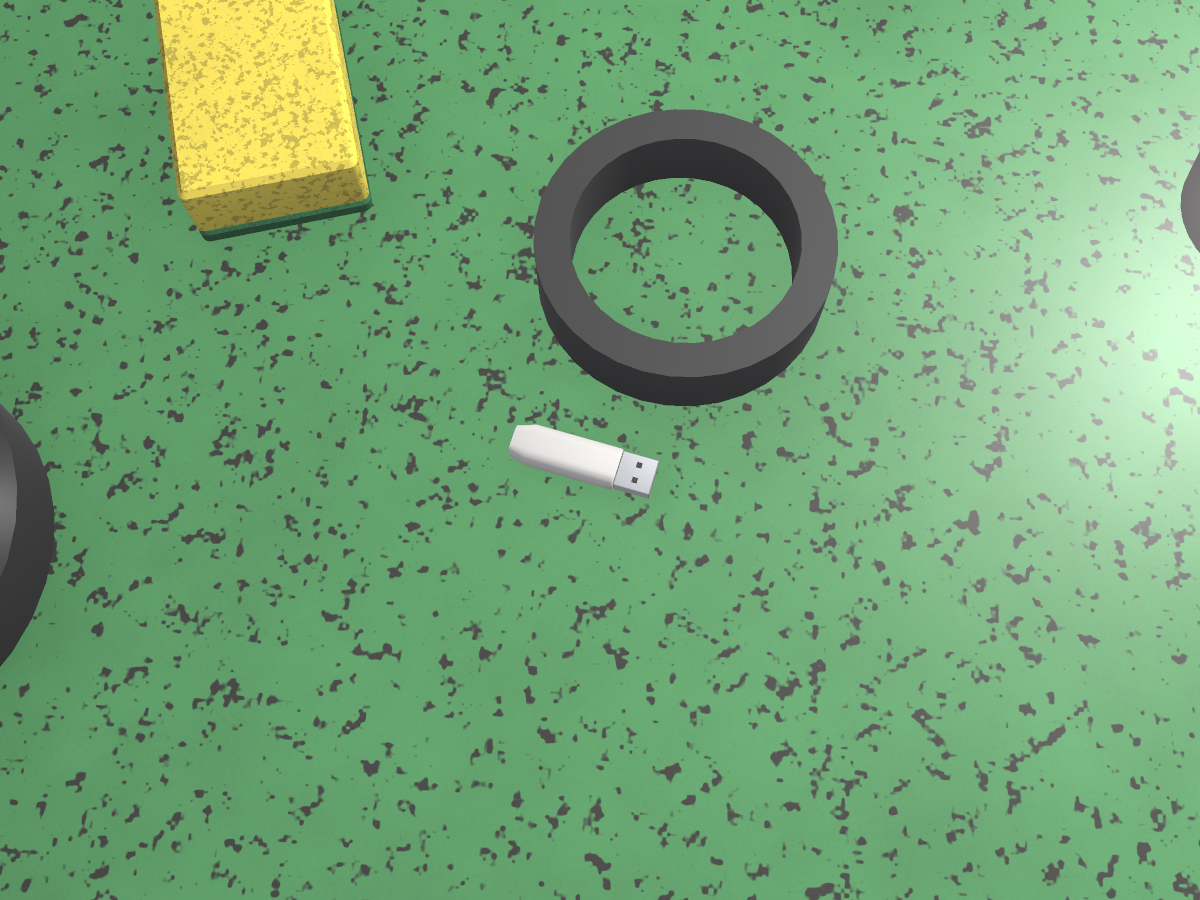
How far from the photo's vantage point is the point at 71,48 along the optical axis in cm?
47.0

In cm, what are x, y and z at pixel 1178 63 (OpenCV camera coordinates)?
(21.2, -14.2, 46.4)

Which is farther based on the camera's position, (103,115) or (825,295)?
(103,115)

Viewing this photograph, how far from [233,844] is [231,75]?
251 millimetres

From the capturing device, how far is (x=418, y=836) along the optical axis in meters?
0.371

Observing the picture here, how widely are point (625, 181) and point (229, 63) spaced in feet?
0.462

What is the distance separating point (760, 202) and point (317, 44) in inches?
6.38

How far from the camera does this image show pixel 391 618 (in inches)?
15.52

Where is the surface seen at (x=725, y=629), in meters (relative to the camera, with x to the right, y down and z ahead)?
(0.039, 0.056, 0.392)

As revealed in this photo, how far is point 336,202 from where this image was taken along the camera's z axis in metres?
0.435

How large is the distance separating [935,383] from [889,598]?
76 millimetres

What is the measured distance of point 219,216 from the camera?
0.427 metres

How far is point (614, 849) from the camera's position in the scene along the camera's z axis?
370 millimetres

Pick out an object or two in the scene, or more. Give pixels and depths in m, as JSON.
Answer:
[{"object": "sponge", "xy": [260, 114], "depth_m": 0.423}]

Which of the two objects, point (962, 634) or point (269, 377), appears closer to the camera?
point (962, 634)

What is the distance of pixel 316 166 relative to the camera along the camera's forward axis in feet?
1.366

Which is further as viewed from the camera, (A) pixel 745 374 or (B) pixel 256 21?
(B) pixel 256 21

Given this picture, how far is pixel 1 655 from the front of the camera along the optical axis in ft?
1.257
